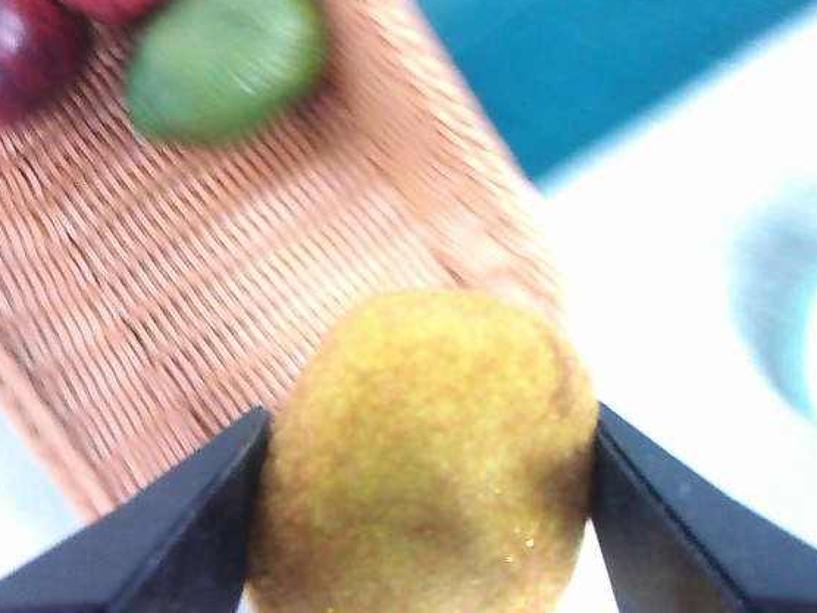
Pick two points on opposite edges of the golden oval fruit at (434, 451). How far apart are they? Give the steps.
Real size ≈ 4.9 cm
Edges: (269, 451), (591, 451)
Apparent size = 591 - 269 = 322 px
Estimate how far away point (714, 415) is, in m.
0.314
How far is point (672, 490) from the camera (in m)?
0.088
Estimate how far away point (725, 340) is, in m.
0.315
